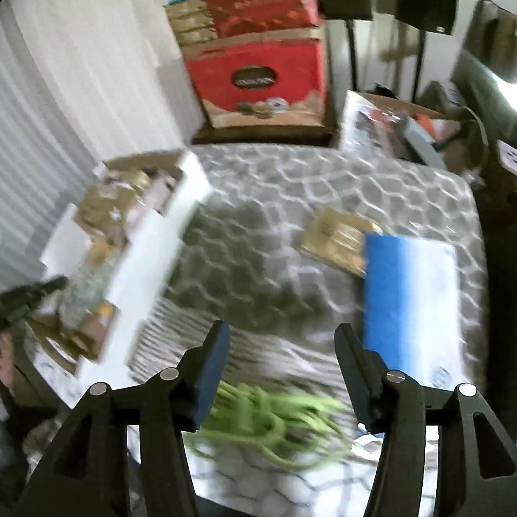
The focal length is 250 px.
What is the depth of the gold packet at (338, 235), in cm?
22.9
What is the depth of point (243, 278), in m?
0.242
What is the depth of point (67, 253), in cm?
25.8
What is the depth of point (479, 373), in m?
0.165
